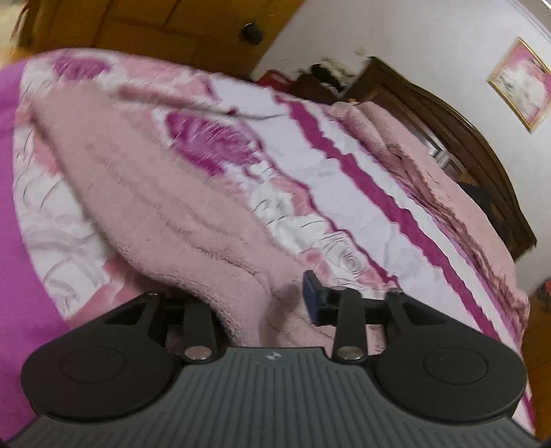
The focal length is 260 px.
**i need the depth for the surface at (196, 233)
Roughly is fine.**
14 cm

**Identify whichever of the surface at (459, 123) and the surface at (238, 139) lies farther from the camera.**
the surface at (459, 123)

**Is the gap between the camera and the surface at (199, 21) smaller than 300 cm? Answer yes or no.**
yes

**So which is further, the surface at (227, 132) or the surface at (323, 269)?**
the surface at (227, 132)

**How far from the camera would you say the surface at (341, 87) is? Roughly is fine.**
186 cm

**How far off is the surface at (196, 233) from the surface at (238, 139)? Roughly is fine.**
19 cm

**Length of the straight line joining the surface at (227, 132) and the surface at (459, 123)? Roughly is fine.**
204 cm

